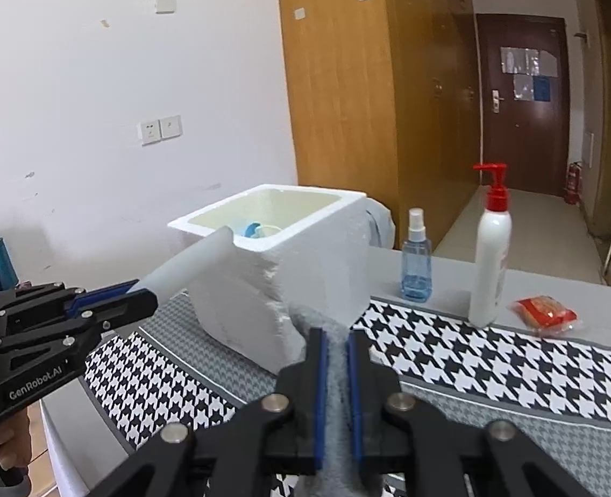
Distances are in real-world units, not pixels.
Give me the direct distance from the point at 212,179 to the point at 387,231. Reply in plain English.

Close to 2.7 feet.

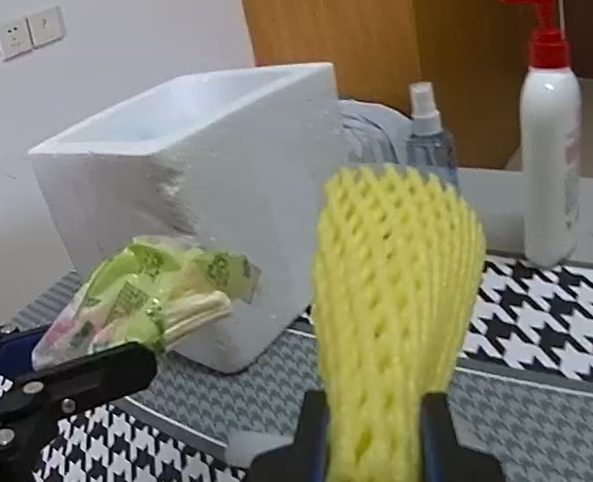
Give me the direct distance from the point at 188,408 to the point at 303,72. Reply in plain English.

Close to 0.8 feet.

